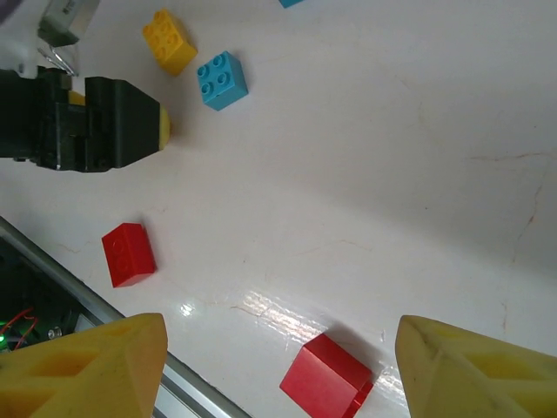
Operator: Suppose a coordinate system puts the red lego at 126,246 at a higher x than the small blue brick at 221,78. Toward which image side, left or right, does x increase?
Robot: left
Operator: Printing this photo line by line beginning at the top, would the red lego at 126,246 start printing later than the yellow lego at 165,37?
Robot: yes
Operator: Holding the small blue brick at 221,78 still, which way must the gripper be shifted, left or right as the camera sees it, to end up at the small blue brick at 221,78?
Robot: left
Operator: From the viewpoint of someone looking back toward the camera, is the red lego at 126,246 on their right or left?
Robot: right
